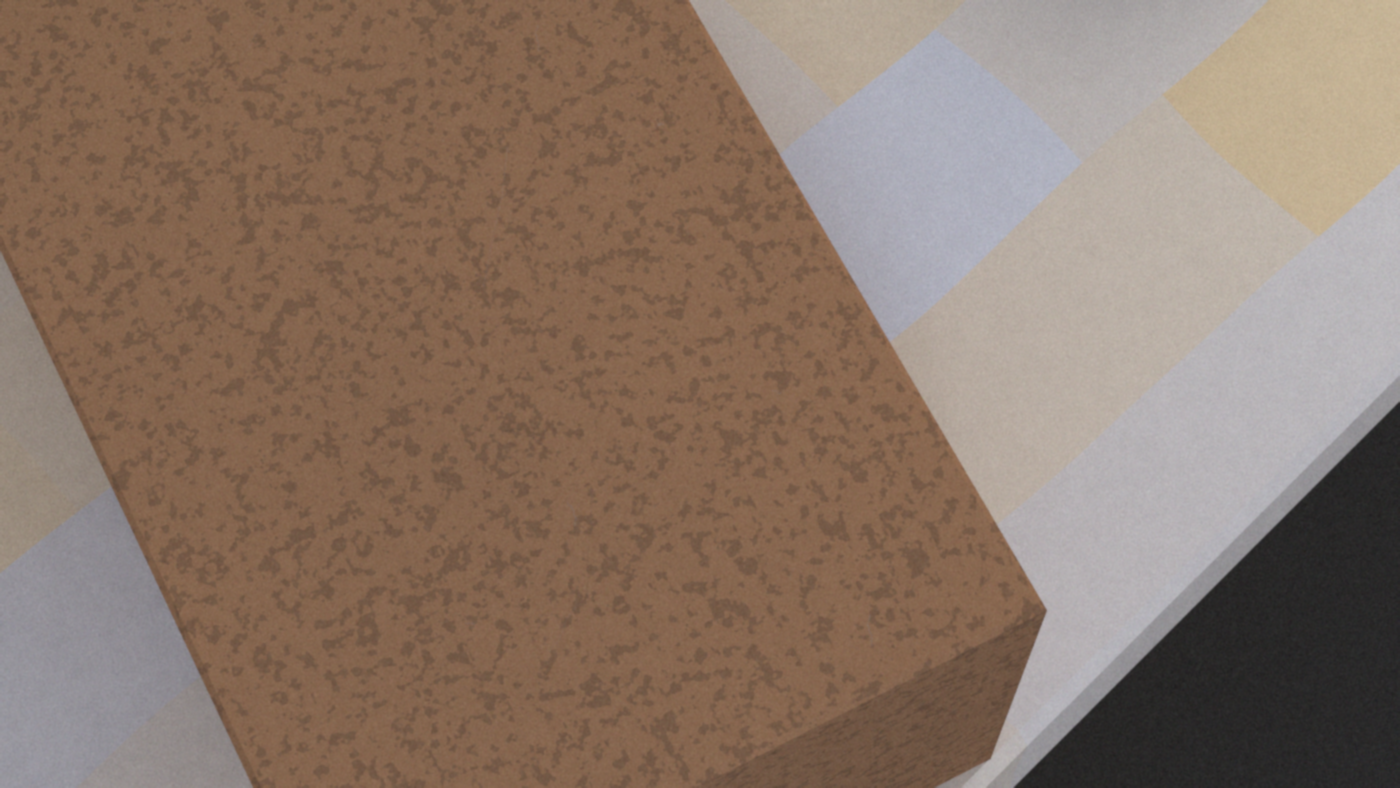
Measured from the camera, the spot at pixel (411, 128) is 33.5 centimeters away.
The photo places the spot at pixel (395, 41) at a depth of 34.0 centimeters.
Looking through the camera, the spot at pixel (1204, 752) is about 102.3 centimeters away.
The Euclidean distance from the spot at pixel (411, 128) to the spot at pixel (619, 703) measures 7.3 centimeters.
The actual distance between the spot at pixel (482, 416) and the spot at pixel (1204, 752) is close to 73.9 centimeters.
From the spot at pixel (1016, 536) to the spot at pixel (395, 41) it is 10.8 centimeters.
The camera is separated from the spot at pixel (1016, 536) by 38.5 centimeters.
